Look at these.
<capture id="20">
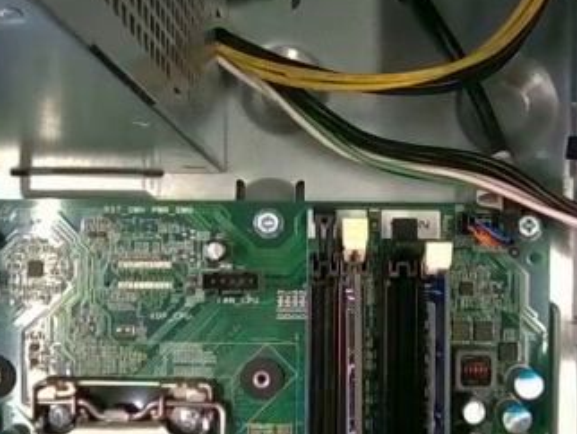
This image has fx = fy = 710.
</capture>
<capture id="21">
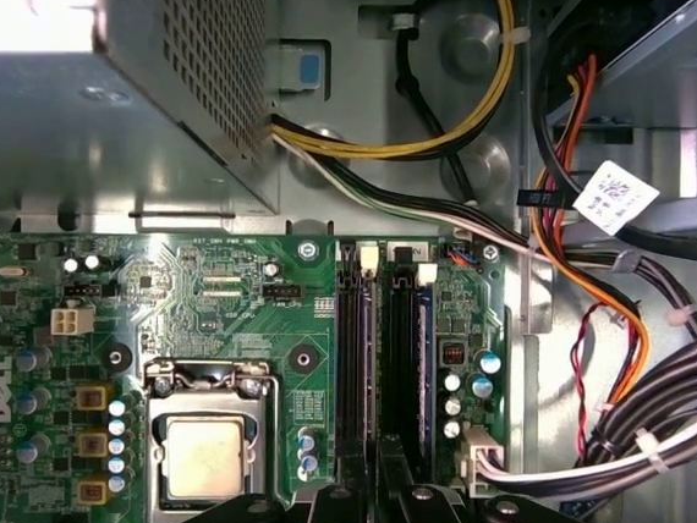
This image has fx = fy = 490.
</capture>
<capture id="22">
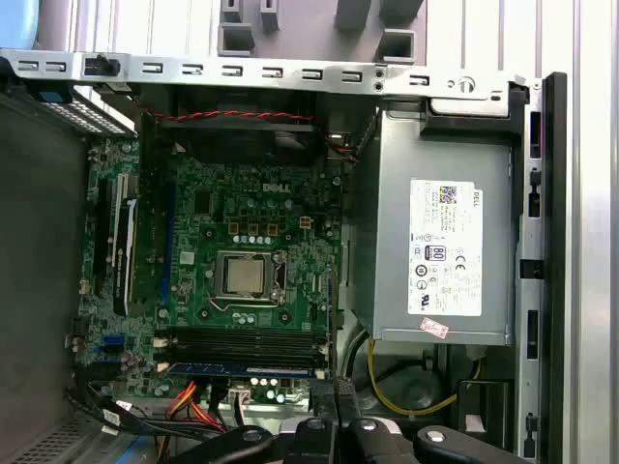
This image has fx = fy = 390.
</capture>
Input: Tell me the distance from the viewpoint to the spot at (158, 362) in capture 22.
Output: About 34.1 cm.
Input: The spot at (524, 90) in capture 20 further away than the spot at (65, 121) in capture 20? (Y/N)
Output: Y.
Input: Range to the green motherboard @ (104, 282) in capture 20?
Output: About 19.9 cm.
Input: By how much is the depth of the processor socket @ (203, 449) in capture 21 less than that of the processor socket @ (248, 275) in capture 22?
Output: 17.0 cm.
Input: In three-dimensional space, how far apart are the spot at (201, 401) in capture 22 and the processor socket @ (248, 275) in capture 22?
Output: About 11.6 cm.
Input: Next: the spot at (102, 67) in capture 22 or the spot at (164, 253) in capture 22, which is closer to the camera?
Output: The spot at (102, 67) in capture 22.
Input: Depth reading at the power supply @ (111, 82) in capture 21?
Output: About 6.1 cm.
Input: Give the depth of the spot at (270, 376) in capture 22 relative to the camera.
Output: About 33.8 cm.
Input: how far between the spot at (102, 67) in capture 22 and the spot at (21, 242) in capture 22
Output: About 16.4 cm.
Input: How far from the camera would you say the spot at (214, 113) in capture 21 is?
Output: About 10.1 cm.
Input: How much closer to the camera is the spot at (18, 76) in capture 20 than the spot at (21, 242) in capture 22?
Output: 19.0 cm.
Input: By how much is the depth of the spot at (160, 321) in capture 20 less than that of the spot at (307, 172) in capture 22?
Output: 16.9 cm.
